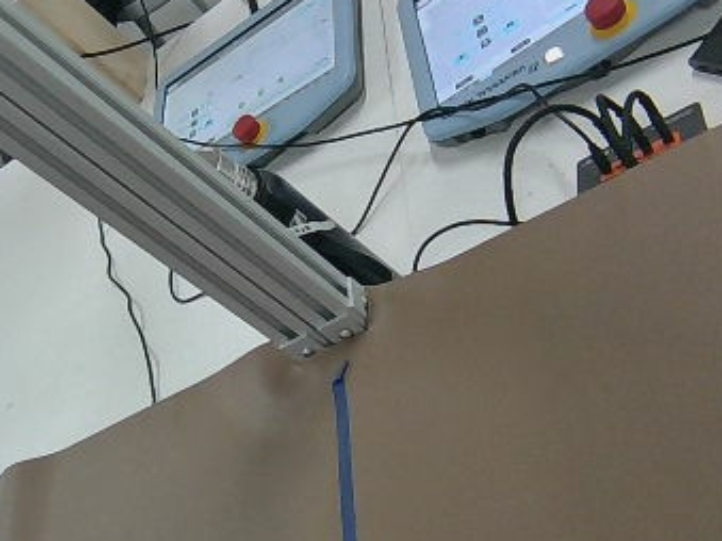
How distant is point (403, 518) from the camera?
22.60 inches

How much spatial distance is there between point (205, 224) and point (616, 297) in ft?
0.78

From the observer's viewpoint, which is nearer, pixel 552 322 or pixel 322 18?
pixel 552 322

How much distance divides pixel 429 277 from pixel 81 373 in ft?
1.78

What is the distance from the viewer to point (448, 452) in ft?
1.90

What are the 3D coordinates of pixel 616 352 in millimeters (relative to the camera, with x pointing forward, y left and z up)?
(548, -137, -45)

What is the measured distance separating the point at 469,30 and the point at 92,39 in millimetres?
576

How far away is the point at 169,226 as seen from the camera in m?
0.57

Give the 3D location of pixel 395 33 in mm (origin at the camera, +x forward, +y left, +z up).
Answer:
(1018, -33, 239)

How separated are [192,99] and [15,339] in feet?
1.21

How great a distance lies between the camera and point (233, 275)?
0.61 meters

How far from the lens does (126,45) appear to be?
1.26m

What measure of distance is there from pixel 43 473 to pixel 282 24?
1.863 ft

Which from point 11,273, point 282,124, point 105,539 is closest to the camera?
point 105,539

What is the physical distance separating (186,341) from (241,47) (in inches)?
14.66

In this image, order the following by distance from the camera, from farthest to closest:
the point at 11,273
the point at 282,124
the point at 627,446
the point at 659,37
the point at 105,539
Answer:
the point at 11,273 → the point at 282,124 → the point at 659,37 → the point at 105,539 → the point at 627,446

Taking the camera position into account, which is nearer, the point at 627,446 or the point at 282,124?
the point at 627,446

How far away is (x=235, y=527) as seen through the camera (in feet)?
2.14

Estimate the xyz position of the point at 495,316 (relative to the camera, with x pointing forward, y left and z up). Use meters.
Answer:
(0.612, -0.081, -0.028)

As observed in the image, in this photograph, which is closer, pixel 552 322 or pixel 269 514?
pixel 552 322

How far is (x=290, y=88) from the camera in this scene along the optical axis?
3.383ft

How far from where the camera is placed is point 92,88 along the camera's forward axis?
51.2 cm

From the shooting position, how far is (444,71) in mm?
892
